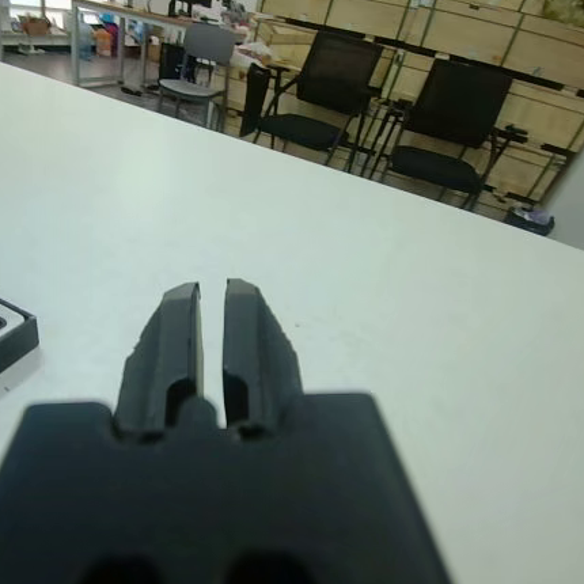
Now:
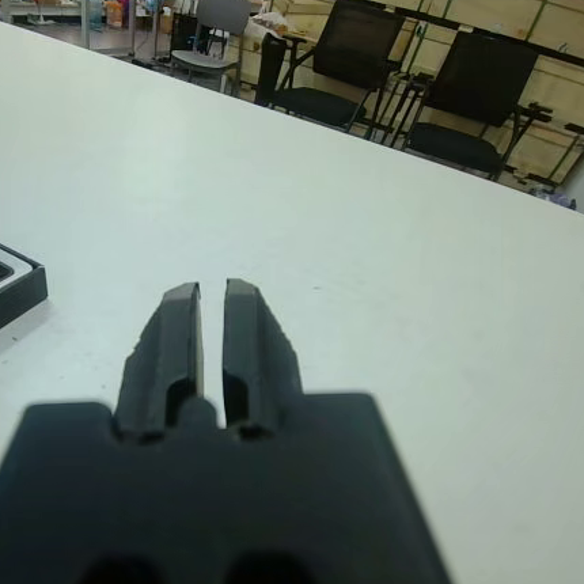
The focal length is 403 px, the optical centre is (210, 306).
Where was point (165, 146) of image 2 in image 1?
[152, 184]
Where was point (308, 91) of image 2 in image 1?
[293, 117]
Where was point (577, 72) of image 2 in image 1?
[551, 95]
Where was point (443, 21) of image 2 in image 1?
[420, 49]
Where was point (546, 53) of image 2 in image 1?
[520, 78]
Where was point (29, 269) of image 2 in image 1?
[21, 320]
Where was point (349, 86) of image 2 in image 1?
[332, 112]
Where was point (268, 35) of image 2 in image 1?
[253, 65]
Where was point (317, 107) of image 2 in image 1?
[301, 133]
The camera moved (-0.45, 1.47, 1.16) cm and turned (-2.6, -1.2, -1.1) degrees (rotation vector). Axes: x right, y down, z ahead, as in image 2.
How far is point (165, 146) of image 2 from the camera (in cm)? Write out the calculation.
Same point in image 1: (152, 184)
Lens distortion: small
Without the rotation = (152, 184) rotated by (2.6, 1.2, 1.1) degrees = (162, 163)
Disparity in y = 163 - 146 = 17 px
Pixels from centre = 163 - 306 = -143 px
Depth = (focal length * move down - pixels from centre * move ahead) / disparity = (403 * 1.47 - (-143) * 1.16) / 17 = (592.41 - (-165.88)) / 17 = 758.29 / 17 = 44.6 cm
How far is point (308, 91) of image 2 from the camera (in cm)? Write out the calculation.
Same point in image 1: (293, 117)
Lens distortion: small
Without the rotation = (293, 117) rotated by (2.6, 1.2, 1.1) degrees = (308, 95)
Disparity in y = 95 - 91 = 4 px, too small to triangulate
Depth ~ 244.3 cm
